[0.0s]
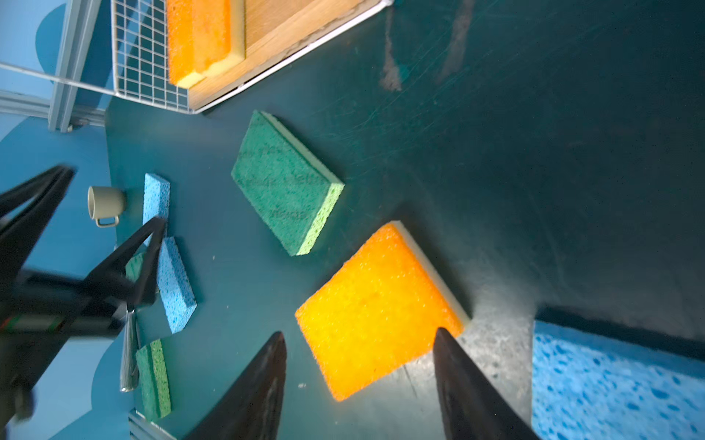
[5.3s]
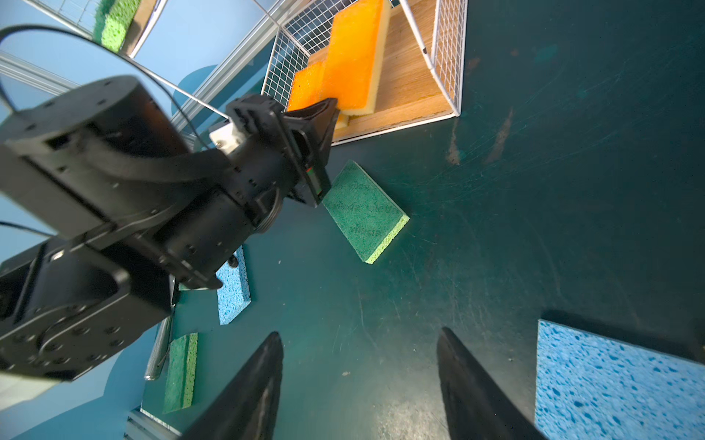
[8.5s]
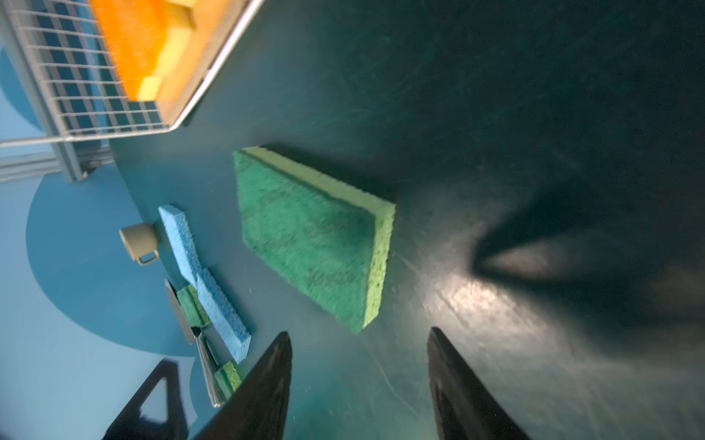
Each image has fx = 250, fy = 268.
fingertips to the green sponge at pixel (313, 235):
22 mm left, 16 mm up and 49 mm forward.
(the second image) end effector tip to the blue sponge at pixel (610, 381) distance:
182 mm.
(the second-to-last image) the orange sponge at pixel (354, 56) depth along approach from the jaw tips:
242 mm.
